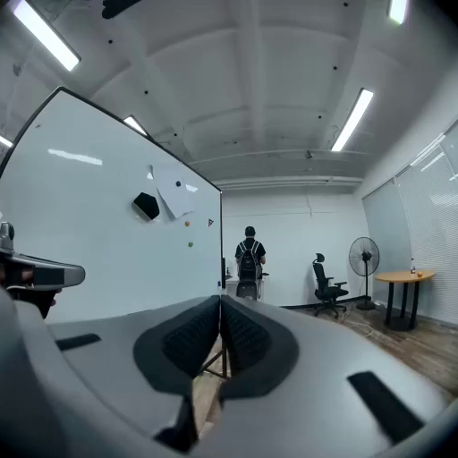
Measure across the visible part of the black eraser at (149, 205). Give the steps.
True span ≈ 11.7 cm
Endpoints: (138, 194), (158, 214)
Span in the image = sqrt((158 - 138)^2 + (214 - 194)^2) = 28 px
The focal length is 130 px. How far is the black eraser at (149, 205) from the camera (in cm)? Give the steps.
Depth = focal length * true span / span in the image = 130 * 11.7 / 28 = 54.3 cm
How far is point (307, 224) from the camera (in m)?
2.87
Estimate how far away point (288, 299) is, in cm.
261.6
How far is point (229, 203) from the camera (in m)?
3.48
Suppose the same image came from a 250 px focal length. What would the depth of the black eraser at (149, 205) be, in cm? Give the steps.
Depth = focal length * true span / span in the image = 250 * 11.7 / 28 = 104.5 cm
